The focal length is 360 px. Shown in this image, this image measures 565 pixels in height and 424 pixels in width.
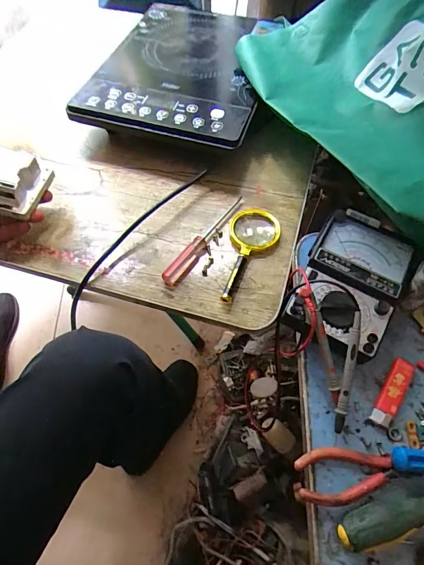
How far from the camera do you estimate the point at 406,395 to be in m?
0.406

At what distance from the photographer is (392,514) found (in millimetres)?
329

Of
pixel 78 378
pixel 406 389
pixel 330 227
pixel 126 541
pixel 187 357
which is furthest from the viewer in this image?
pixel 187 357

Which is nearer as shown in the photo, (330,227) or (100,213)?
(330,227)

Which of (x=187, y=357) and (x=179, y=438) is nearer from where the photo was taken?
(x=179, y=438)

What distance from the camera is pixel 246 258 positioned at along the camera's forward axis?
47.2 centimetres

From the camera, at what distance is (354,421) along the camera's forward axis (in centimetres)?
39.3

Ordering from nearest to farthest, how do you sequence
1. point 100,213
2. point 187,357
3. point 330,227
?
point 330,227
point 100,213
point 187,357

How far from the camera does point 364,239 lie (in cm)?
45.4

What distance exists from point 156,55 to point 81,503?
873 mm

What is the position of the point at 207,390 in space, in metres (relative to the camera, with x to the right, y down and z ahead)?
(-0.010, 0.259, 0.866)

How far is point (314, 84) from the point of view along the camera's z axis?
1.875 feet

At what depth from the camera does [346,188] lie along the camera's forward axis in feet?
2.396

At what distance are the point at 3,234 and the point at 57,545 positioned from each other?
633 mm

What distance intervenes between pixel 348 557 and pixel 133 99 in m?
0.626

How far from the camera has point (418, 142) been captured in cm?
48.8

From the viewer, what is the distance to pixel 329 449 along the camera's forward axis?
1.216 ft

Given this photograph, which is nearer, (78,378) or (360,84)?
(78,378)

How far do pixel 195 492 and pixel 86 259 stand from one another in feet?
1.876

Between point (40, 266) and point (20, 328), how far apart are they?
0.601 meters

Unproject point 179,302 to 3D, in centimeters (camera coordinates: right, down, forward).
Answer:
(-4.0, 2.4, 44.9)

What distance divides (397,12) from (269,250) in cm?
41.3

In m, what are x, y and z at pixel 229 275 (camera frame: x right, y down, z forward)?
(0.023, -0.008, 0.456)
